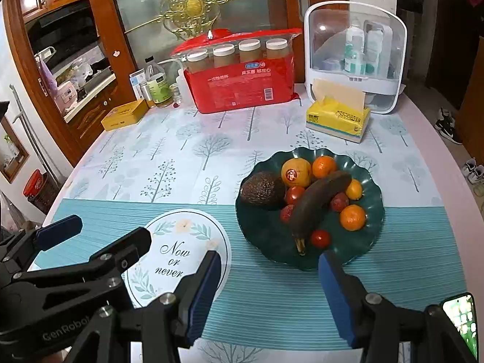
Operator: In terms of width, is the avocado at (263, 188) smaller than 30mm? (yes/no)
Robot: No
Operator: To reach the dark green scalloped plate at (268, 242) in this image, which way should the stickered yellow fruit at (296, 172) go vertically?
Robot: Down
Operator: Looking through the camera, how would the dark green scalloped plate at (268, 242) have to move, left/right, up/down and forward/back, to end up at the dark overripe banana at (314, 203)? Use mm. A rough figure will do.
Robot: 62mm right, 57mm up, 17mm back
Operator: What is the camera-frame offset (left/right, up/down, forward/back) of the dark green scalloped plate at (268, 242) relative to the avocado at (263, 188)? Use mm. A rough figure will do.
Robot: 7mm right, 78mm down, 6mm back
